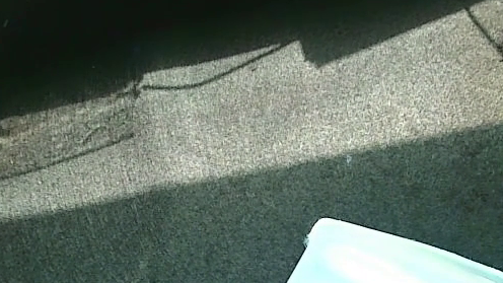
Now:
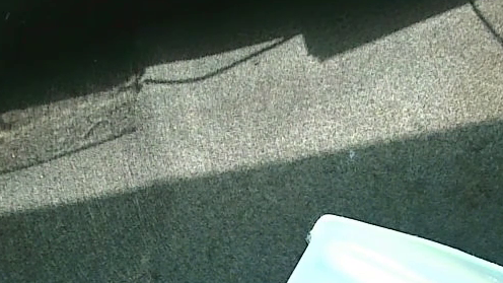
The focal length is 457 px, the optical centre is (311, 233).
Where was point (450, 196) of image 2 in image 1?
[447, 200]
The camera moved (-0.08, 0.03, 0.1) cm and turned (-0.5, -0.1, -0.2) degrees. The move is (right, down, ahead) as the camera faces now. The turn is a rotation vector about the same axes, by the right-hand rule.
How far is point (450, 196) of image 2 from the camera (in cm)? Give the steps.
In image 1: (447, 200)
Lens distortion: small
Corrected for the turn = (447, 200) rotated by (0.5, 0.1, 0.2) degrees = (448, 196)
Shift in x = 448 - 450 = -2 px, too small to triangulate
Depth by eye ≈ 24.3 cm
